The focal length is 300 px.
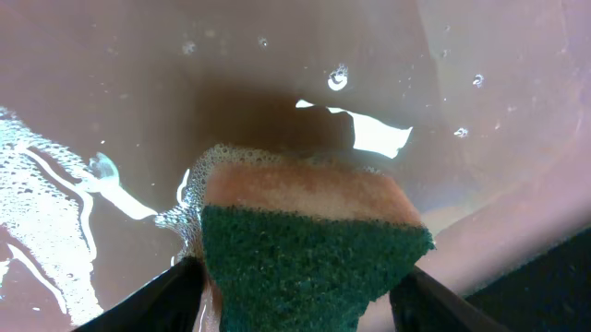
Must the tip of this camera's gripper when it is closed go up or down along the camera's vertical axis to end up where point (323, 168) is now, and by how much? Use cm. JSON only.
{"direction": "up", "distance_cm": 3.3}

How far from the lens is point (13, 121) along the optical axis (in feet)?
0.234

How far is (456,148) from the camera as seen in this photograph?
0.089 metres

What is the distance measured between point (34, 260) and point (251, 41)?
8.9 centimetres

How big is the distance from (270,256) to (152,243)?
0.138 ft

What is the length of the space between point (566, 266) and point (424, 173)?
0.215 feet

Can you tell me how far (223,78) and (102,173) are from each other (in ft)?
0.136

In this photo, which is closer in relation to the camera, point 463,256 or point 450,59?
point 450,59

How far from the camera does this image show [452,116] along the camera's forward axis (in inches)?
3.34

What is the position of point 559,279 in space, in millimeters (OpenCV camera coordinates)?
(90, 39, 102)

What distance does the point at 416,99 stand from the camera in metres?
0.081

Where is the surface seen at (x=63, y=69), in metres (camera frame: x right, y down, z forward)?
(-0.054, -0.022, 0.068)

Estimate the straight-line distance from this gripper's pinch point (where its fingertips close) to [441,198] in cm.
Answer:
5.3

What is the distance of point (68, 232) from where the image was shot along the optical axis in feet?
0.277

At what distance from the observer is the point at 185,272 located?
0.082 metres

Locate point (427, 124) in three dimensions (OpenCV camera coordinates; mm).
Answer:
(37, -12, 85)

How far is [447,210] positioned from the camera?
0.098 meters

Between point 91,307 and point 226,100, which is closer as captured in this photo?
point 226,100

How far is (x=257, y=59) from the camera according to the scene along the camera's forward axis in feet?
0.238

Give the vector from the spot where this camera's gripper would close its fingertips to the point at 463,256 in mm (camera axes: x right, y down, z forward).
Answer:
(61, -2, 12)

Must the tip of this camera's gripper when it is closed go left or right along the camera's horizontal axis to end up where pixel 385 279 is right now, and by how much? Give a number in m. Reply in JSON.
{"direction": "right", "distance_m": 0.023}

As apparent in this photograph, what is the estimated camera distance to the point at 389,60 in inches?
3.01

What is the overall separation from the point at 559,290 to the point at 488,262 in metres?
0.022

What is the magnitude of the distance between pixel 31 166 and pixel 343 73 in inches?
3.28
